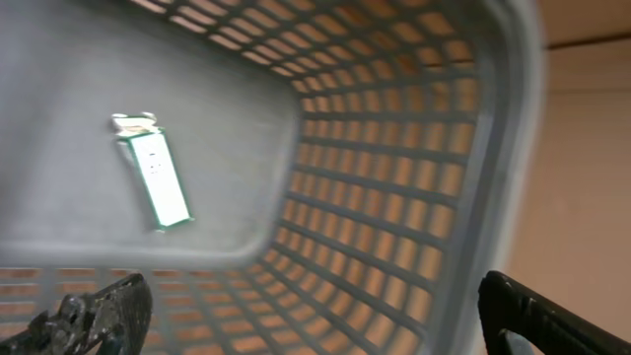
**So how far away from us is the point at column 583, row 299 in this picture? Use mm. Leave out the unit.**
421

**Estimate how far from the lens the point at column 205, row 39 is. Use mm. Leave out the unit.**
313

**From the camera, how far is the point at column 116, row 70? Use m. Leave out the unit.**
0.281

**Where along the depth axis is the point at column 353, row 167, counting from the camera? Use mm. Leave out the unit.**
324

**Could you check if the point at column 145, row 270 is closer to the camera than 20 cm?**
no

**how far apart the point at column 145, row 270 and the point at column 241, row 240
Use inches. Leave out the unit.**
4.0

